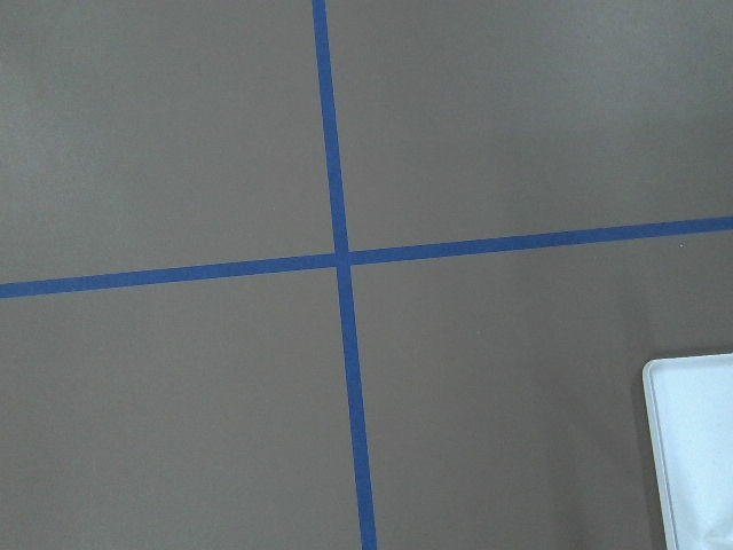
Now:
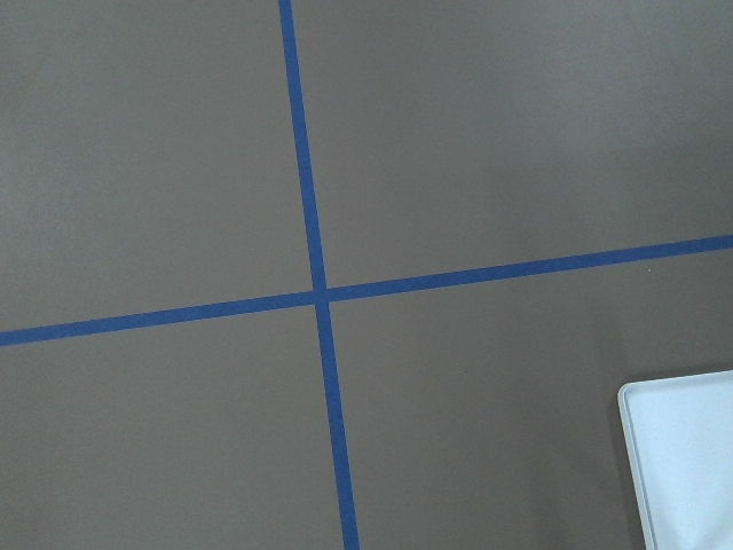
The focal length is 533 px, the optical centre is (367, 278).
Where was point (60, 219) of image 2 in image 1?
[78, 170]
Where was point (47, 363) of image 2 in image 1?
[63, 316]
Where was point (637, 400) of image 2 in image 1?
[662, 377]
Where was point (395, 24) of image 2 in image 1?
out of view
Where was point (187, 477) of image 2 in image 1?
[202, 435]
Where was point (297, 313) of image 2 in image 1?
[318, 275]
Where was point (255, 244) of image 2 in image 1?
[277, 204]
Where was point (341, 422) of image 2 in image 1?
[359, 387]
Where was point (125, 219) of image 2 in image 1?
[145, 173]
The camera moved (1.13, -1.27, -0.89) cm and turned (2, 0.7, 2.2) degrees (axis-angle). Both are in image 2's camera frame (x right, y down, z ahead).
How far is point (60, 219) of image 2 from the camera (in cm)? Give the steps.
Match in image 1: (78, 170)
Lens distortion: small
Corrected for the turn = (78, 170) rotated by (-2, -0.7, -2.2) degrees = (68, 200)
Shift in y = 200 - 219 = -19 px
Pixels from centre = 200 - 278 = -78 px
Depth = (focal length * move down - pixels from centre * move ahead) / shift = (533 * (-1.27) - (-78) * (-0.89)) / (-19) = (-676.91 - 69.42) / (-19) = -746.33 / (-19) = 39.3 cm
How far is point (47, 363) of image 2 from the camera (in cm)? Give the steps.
Match in image 1: (63, 316)
Lens distortion: small
Corrected for the turn = (63, 316) rotated by (-2, -0.7, -2.2) degrees = (55, 347)
Shift in y = 347 - 363 = -16 px
Pixels from centre = 347 - 278 = 69 px
Depth = (focal length * move down - pixels from centre * move ahead) / shift = (533 * (-1.27) - 69 * (-0.89)) / (-16) = (-676.91 - (-61.41)) / (-16) = -615.5 / (-16) = 38.5 cm
